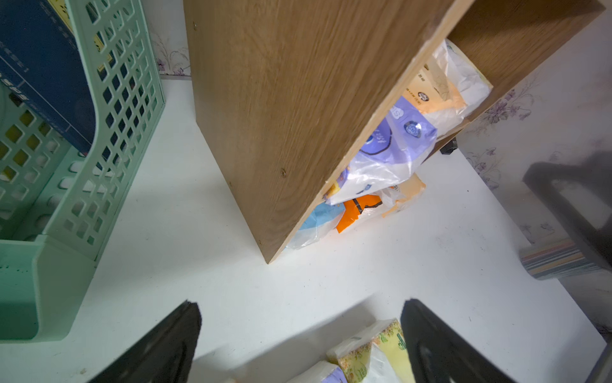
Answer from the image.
- farther item, pixel (259, 137) vs pixel (148, 201): pixel (148, 201)
- camera depth of pixel (76, 169): 28.1 cm
- camera-nearest of pixel (299, 281) and pixel (305, 182): pixel (305, 182)
- pixel (177, 163) distance from viewpoint: 33.2 cm
- sensor-to-pixel (159, 231) distance: 28.0 cm
